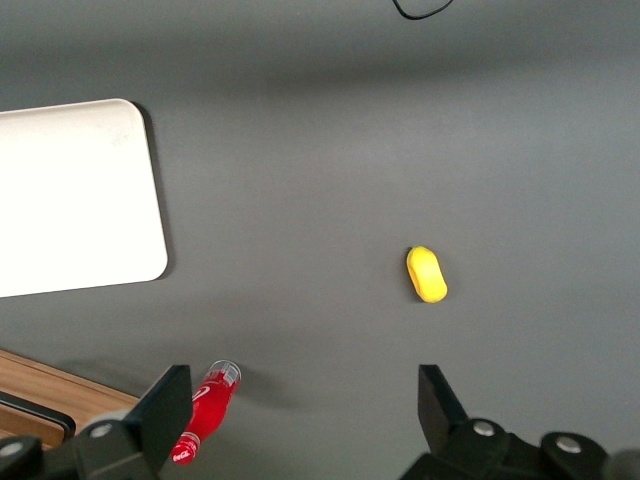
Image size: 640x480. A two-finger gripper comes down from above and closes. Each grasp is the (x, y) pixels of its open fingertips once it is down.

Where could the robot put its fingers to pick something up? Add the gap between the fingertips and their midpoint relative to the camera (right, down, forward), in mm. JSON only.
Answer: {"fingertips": [[404, 280], [441, 266]], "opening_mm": 60, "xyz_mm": [150, 50, 586]}

